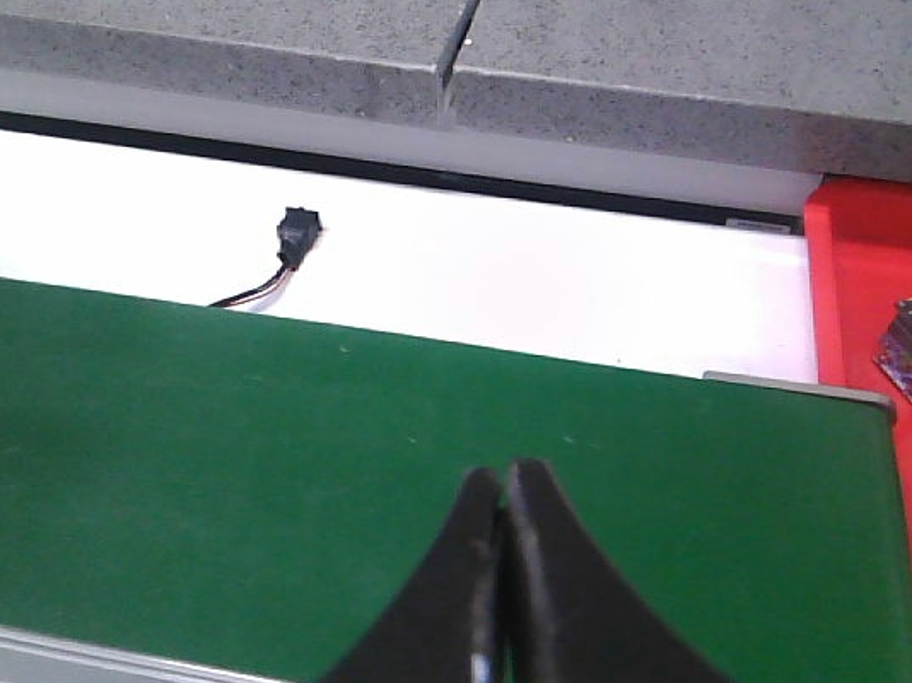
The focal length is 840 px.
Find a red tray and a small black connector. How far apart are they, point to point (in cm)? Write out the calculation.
Red tray: pixel (873, 231), depth ≈ 49.5 cm
Small black connector: pixel (301, 227), depth ≈ 49.6 cm
Gap across the image ≈ 33.5 cm
Depth gap = 49.6 - 49.5 = 0.1 cm
Straight-line distance = √(gap across the image² + depth gap²) = √(33.5² + 0.1²) = 33.5 cm
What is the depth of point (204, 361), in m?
0.357
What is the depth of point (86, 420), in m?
0.337
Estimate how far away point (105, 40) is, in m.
0.495
